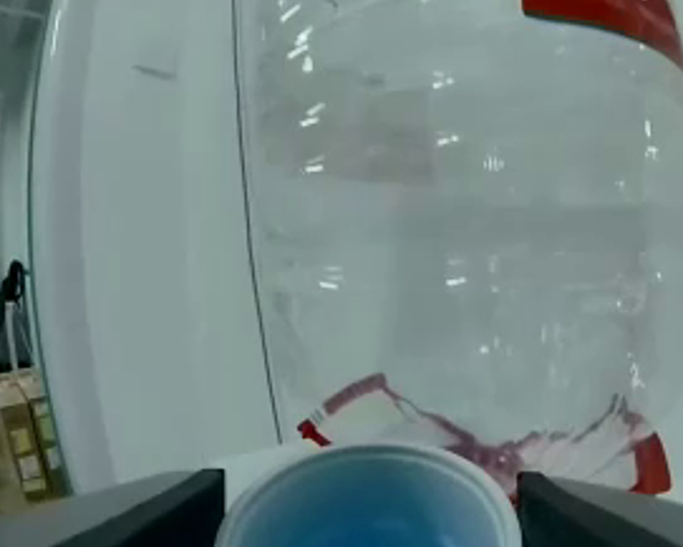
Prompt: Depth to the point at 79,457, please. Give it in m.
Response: 0.648 meters or so.

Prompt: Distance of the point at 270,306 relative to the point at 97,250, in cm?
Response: Somewhere around 38.3 centimeters.

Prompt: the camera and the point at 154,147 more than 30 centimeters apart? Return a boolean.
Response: true

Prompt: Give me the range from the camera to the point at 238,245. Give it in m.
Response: About 0.668 meters from the camera.

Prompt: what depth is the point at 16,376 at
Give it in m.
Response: Looks like 1.649 meters.

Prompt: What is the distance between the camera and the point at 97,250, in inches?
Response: Estimated at 26.9 inches.

